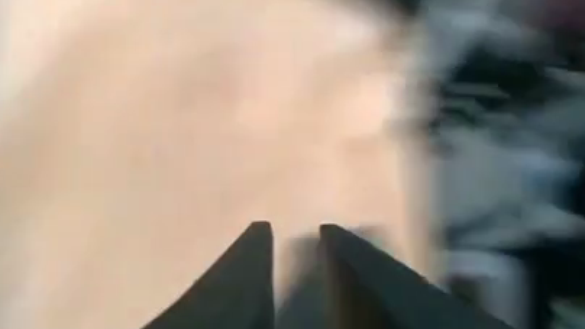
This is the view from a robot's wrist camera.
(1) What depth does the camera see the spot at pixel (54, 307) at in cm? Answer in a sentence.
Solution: The distance between the lens and the spot at pixel (54, 307) is 27.0 centimetres.
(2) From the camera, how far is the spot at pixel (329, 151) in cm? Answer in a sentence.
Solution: In camera coordinates, the spot at pixel (329, 151) has a depth of 47.0 centimetres.
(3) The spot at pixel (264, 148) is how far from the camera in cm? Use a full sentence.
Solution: The distance from the camera to the spot at pixel (264, 148) comes out to 42.2 centimetres.
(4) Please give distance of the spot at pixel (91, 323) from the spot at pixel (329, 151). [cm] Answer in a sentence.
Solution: The actual distance between the spot at pixel (91, 323) and the spot at pixel (329, 151) is close to 27.2 centimetres.
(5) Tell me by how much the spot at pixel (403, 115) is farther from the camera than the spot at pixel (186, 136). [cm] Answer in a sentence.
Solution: Behind the spot at pixel (186, 136), at a greater camera distance, sits the spot at pixel (403, 115), by 19.5 centimetres.
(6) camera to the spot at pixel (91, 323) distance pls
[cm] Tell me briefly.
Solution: The depth of the spot at pixel (91, 323) is 28.0 centimetres.
